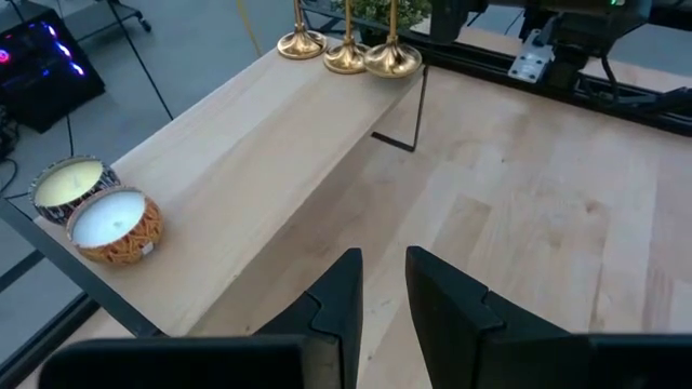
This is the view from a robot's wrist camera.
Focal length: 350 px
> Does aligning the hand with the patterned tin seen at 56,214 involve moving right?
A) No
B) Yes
A) No
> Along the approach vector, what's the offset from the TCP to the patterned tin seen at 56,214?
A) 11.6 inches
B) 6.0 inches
B) 6.0 inches
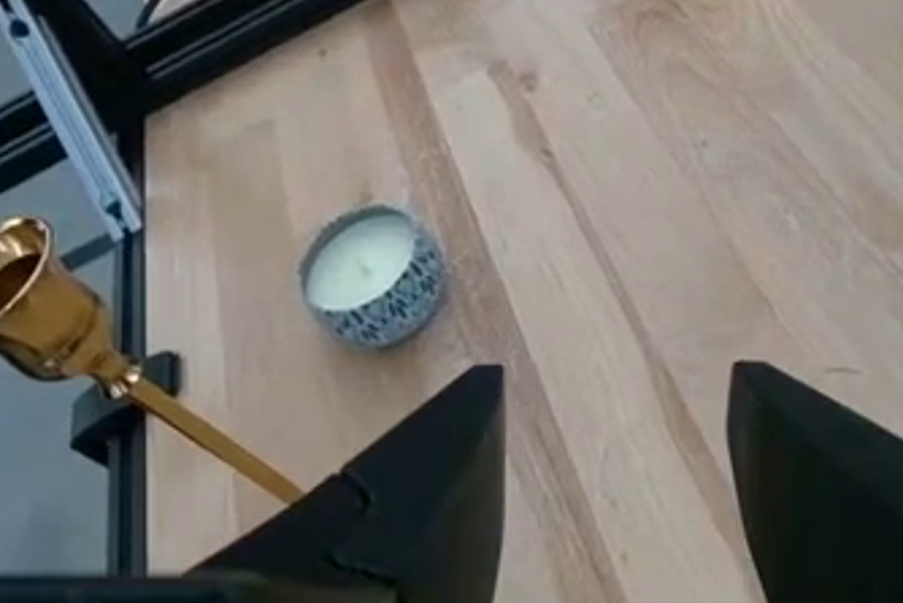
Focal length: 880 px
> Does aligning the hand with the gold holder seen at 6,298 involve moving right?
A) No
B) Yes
A) No
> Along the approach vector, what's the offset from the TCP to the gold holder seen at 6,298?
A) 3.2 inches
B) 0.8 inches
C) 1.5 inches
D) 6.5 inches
A) 3.2 inches
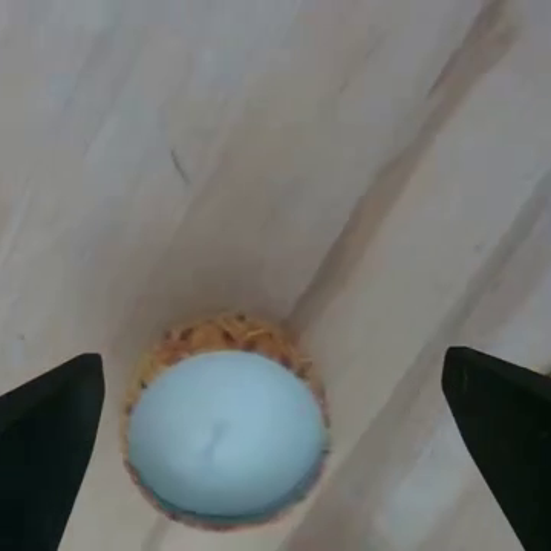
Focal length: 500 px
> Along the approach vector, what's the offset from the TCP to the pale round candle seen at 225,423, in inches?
0.8 inches.
